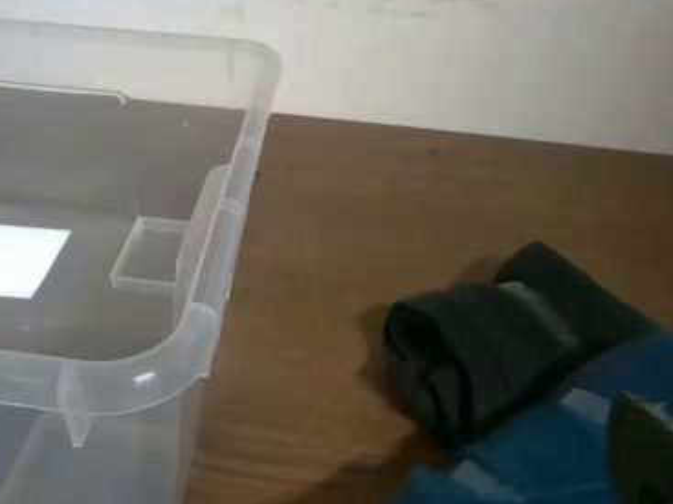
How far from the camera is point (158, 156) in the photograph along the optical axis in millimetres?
394

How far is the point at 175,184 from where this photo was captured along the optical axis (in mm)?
407

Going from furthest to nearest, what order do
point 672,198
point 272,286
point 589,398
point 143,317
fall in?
point 672,198 > point 272,286 > point 143,317 > point 589,398

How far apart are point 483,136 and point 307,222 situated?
273 millimetres

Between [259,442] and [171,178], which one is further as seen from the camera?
[171,178]

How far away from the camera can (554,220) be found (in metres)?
0.51

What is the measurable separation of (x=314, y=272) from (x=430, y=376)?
133 millimetres

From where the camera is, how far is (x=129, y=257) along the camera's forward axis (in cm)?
38.6

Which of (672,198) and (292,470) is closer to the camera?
(292,470)

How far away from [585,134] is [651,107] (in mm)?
65

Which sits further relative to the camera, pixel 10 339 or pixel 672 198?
pixel 672 198

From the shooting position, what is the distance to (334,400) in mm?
320

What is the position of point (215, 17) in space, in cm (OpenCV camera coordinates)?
(-12.0, -23.2, 56.7)

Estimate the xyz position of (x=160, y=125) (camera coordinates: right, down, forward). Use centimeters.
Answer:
(-11.7, -8.4, 38.0)

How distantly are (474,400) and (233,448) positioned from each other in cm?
11.5

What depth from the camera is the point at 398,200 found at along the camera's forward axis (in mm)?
502

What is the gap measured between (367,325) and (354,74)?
323 mm

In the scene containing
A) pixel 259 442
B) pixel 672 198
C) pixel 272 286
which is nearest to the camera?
pixel 259 442

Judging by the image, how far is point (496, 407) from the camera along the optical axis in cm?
28.5

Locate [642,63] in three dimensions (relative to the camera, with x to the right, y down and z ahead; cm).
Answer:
(29.6, -18.5, 60.0)

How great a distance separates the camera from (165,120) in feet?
1.24

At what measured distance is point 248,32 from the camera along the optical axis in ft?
1.89

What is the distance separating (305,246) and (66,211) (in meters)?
0.17
